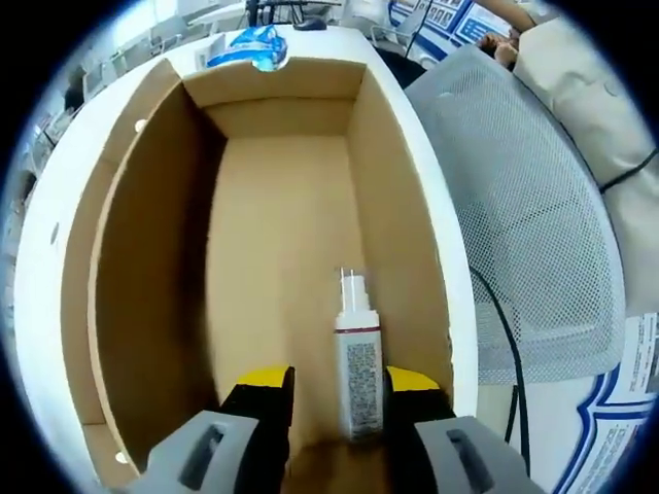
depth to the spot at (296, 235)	16.3 cm
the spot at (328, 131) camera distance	18.7 cm
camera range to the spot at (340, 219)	17.4 cm
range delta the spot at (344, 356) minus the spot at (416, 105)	-13.3 cm
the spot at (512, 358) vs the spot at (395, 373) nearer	The spot at (395, 373)
